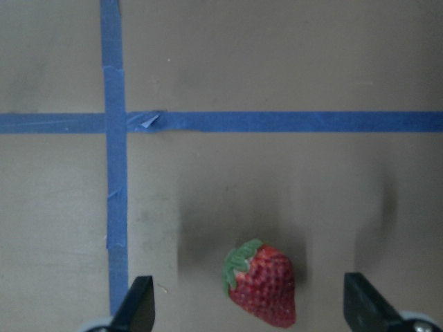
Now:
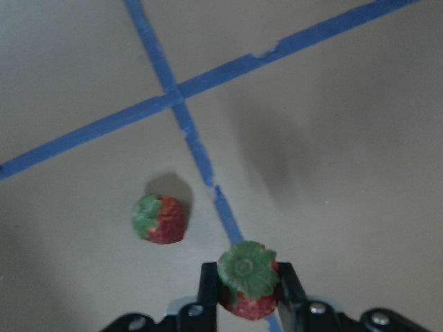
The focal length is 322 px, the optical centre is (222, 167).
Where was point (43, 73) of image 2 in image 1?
out of view
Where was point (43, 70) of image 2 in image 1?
out of view
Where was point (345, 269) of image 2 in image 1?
out of view
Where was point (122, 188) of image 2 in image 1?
out of view
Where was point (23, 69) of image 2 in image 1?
out of view
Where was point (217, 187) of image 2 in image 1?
out of view
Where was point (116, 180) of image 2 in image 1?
out of view
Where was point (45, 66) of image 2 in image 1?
out of view
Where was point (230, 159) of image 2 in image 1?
out of view
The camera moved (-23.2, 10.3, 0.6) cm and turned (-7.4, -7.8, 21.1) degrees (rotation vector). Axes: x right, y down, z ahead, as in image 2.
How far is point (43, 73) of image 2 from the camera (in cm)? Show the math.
Match in image 1: out of view, so can't triangulate
Depth by eye: about 20.6 cm
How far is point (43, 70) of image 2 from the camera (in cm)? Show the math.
Match in image 1: out of view, so can't triangulate
Depth by eye: about 20.6 cm
